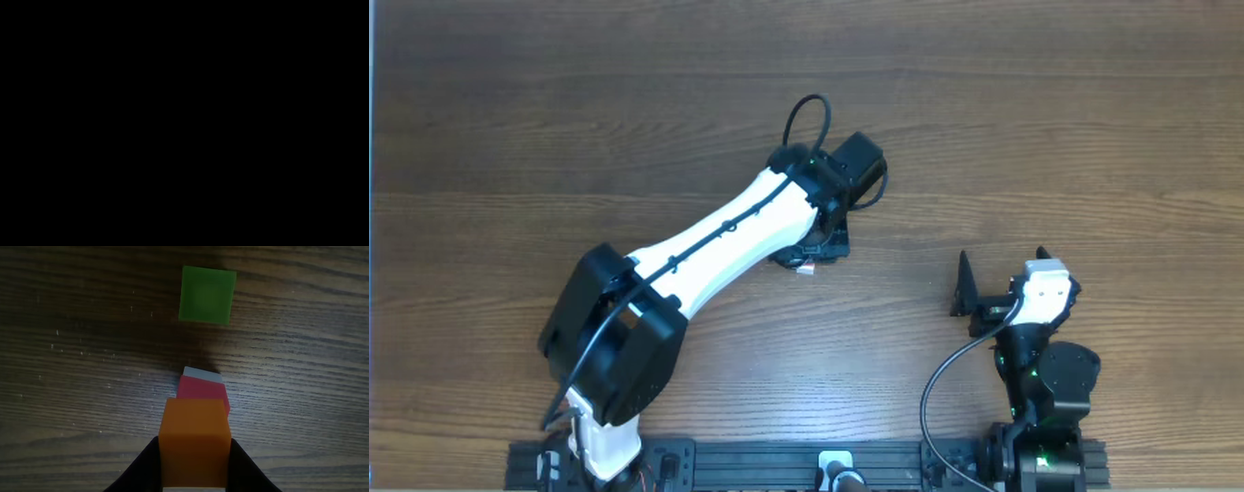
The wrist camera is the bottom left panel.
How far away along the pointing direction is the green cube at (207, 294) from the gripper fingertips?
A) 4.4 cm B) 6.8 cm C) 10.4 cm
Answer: A)
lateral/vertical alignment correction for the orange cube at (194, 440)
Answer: Right 0.1 cm, up 1.5 cm
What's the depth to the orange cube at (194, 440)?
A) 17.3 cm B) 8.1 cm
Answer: B)
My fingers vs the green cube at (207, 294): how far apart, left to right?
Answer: Right 0.5 cm
